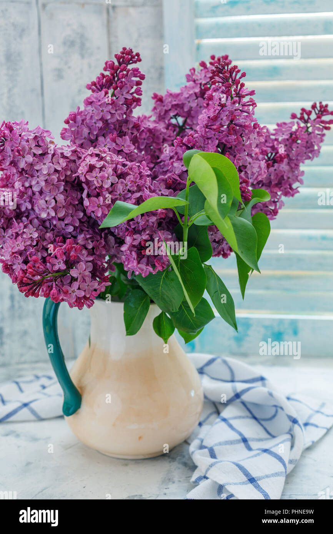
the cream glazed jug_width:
165 millimeters
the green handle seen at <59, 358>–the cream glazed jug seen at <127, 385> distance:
86 millimeters
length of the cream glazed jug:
232 millimeters
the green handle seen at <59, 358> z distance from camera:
829 millimeters
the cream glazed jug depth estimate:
829 millimeters
